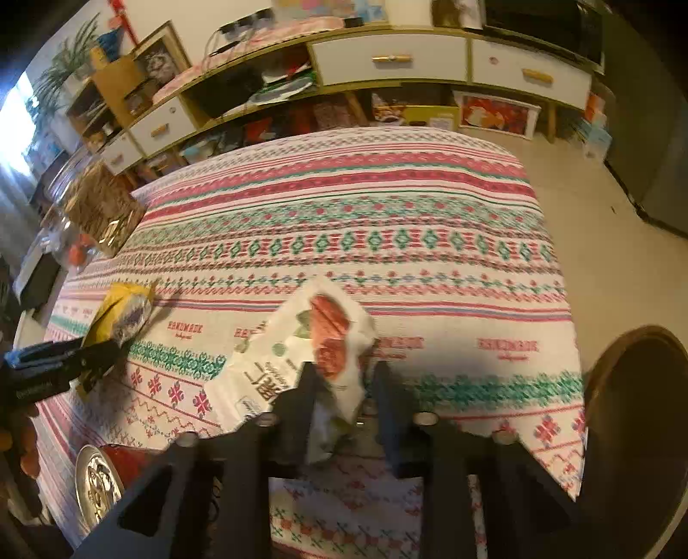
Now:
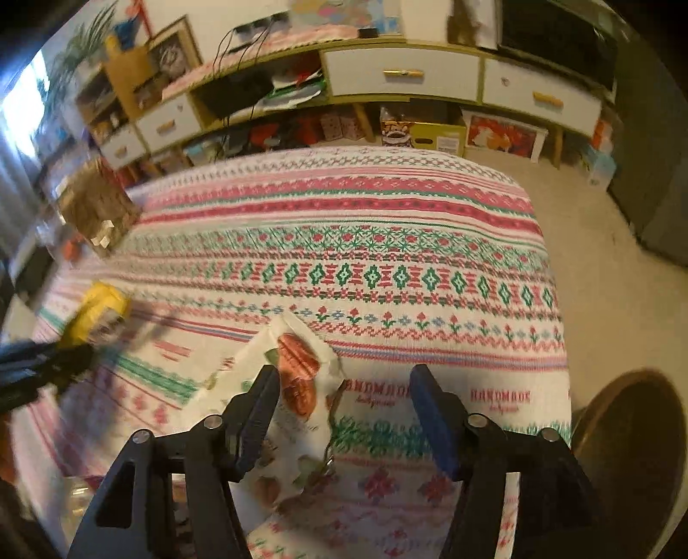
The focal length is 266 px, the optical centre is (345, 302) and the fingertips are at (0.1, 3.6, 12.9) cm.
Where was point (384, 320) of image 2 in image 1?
[389, 278]
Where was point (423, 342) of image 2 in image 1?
[428, 296]
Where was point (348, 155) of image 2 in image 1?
[343, 136]
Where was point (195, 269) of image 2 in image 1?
[203, 253]
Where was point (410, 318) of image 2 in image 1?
[414, 275]
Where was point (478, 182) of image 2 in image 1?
[470, 152]
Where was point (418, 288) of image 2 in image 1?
[419, 248]
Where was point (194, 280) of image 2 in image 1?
[203, 262]
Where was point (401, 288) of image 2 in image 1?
[403, 249]
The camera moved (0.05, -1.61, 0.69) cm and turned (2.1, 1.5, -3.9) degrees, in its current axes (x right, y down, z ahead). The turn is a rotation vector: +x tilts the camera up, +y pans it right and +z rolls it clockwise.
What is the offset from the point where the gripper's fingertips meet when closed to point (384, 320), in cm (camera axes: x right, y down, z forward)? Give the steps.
Match in image 1: (389, 278)
Lens distortion: small
With the camera's turn undone = (389, 278) rotated by (-2.1, -1.5, 3.9) degrees = (383, 291)
Shift in y = 291 - 320 = -29 px
Pixels from centre = 291 - 302 = -11 px
Depth = (focal length × move down - pixels from centre × move ahead) / shift = (266 × (-1.61) - (-11) × 0.69) / (-29) = (-428.26 - (-7.59)) / (-29) = -420.67 / (-29) = 14.5 cm
Right of the camera = (x - centre x) × depth / focal length = (384 - 345) × 14.5 / 266 = 2.1 cm
Down from the camera = (y - centre y) × depth / focal length = (320 - 302) × 14.5 / 266 = 1.0 cm
From the fingertips = (right, down, depth) - fingertips = (2.1, 1.0, 14.5) - (0.1, 3.6, 12.9) = (2.0, -2.6, 1.6) cm
Between the fingers? no
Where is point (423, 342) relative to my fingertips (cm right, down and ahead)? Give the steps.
Match in image 1: (428, 296)
Lens distortion: small
With the camera's turn undone = (428, 296) rotated by (-2.1, -1.5, 3.9) degrees = (420, 311)
Shift in y = 311 - 342 = -31 px
Pixels from centre = 311 - 302 = 9 px
Depth = (focal length × move down - pixels from centre × move ahead) / shift = (266 × (-1.61) - 9 × 0.69) / (-31) = (-428.26 - 6.21) / (-31) = -434.47 / (-31) = 14.0 cm
Right of the camera ≈ 4.3 cm
Down from the camera ≈ 2.2 cm
From the fingertips = (right, down, depth) - fingertips = (4.3, 2.2, 14.0) - (0.1, 3.6, 12.9) = (4.2, -1.4, 1.1) cm
Between the fingers? maybe
